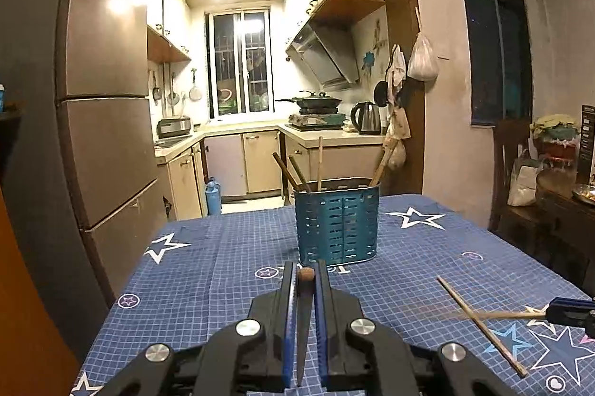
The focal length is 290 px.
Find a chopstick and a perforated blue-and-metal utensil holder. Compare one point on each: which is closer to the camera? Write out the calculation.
Chopstick: at (493, 338), depth: about 29.1 cm
Perforated blue-and-metal utensil holder: at (337, 220), depth: about 49.0 cm
Depths: 29.1 < 49.0
Answer: chopstick
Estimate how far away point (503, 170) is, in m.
1.575
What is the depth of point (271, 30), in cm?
313.2
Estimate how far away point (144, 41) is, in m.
0.940
